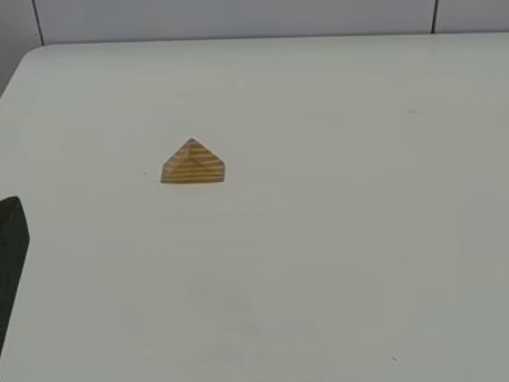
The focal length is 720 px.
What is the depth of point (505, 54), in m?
0.694
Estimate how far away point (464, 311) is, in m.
0.439
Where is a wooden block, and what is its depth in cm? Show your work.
Position in the image: (192, 168)
Edges: (166, 161), (222, 161)
Size in the image = 222 − 166 = 56 px
True size ≈ 4.3 cm
Distance = focal length × true size ÷ size in the image = 720 × 4.3 ÷ 56 = 55.3 cm
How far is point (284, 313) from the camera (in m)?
0.440
